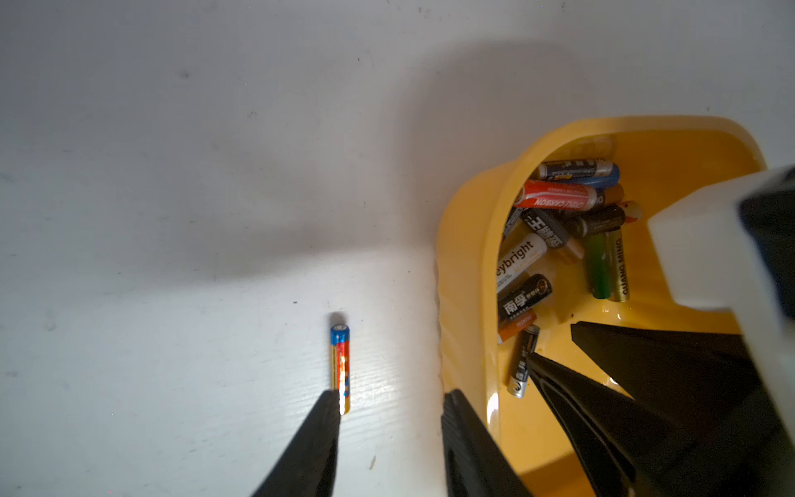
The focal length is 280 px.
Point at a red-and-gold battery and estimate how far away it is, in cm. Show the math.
Position in the image: (340, 332)
Edges: (340, 324), (340, 414)
Span in pixels = 414 - 324 = 90 px
Real span ~ 4.4 cm
Distance = focal length * real span / span in pixels = 280 * 4.4 / 90 = 13.7 cm
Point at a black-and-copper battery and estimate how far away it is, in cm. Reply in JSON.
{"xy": [528, 338], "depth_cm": 17.3}
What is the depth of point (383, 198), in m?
0.14
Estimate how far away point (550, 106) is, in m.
0.17
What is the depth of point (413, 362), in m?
0.16
